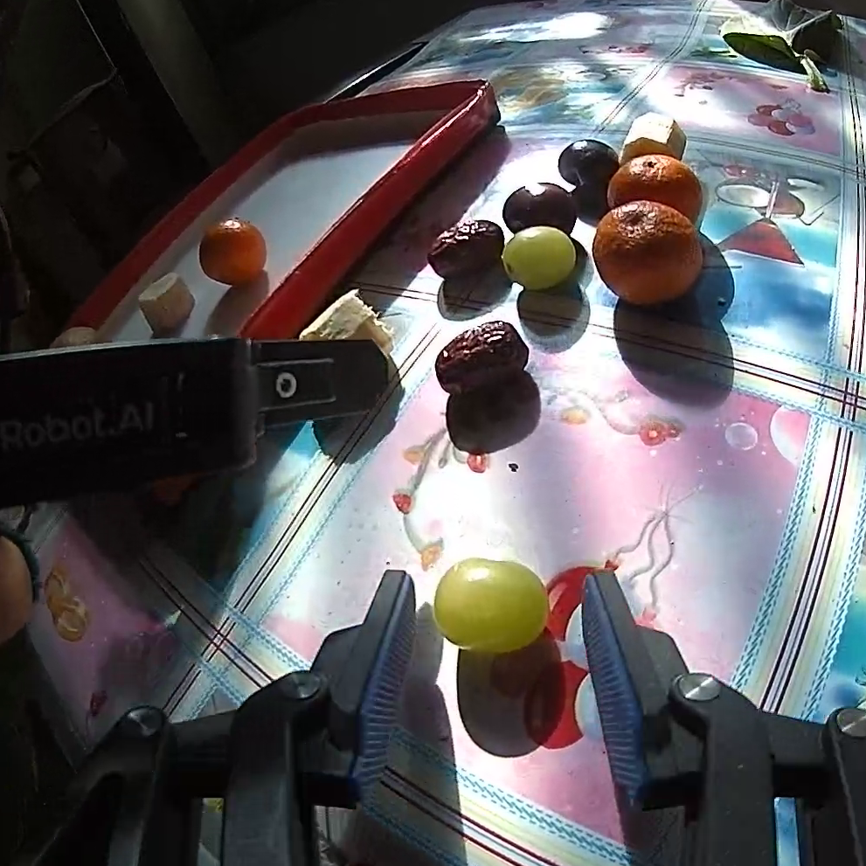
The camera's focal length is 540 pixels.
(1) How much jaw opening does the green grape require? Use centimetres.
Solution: 2.6 cm
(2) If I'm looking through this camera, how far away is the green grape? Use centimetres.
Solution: 11.3 cm
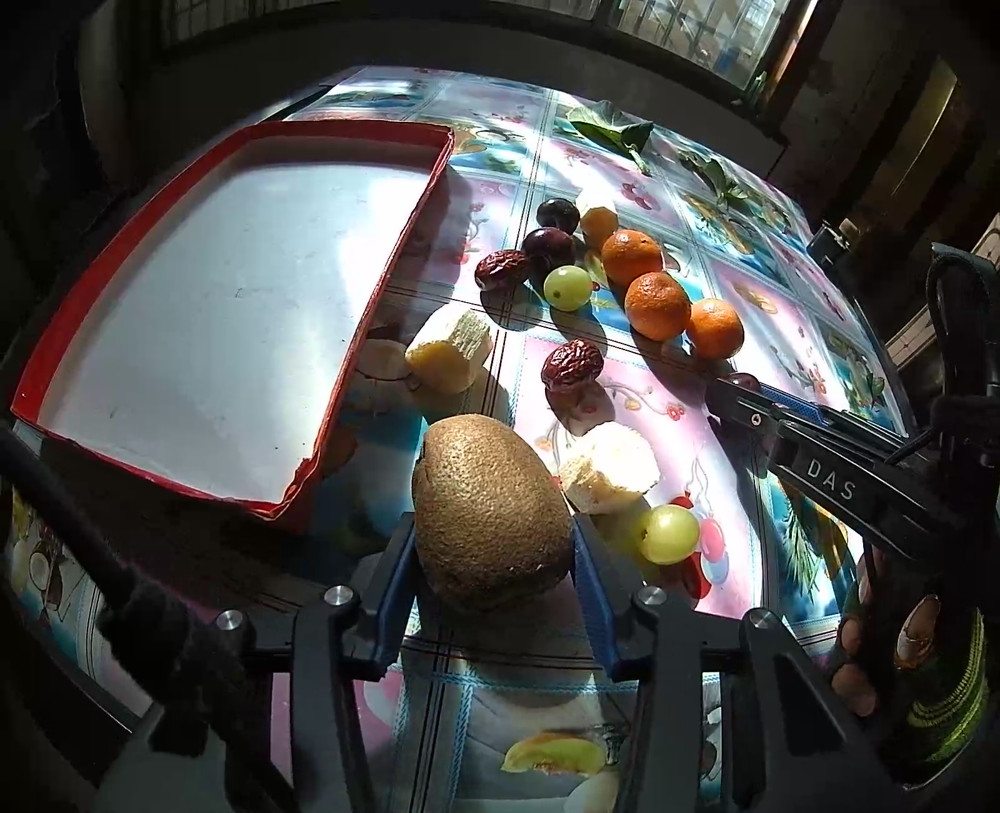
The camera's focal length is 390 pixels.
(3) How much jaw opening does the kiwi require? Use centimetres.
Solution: 4.4 cm
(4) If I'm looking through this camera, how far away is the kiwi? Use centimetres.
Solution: 9.9 cm
